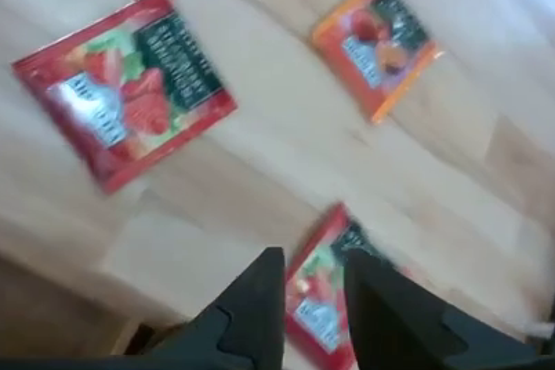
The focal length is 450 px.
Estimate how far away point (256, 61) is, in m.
0.234
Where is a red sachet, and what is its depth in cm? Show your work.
Position in the image: (320, 296)
Opposite edges: (310, 362), (343, 204)
Apparent span = √((343 - 310)² + (362 - 204)²) = 161 px
Actual span ≈ 8.4 cm
Depth = focal length · actual span / apparent span = 450 · 8.4 / 161 = 23.5 cm
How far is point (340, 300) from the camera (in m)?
0.238
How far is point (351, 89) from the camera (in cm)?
25.8
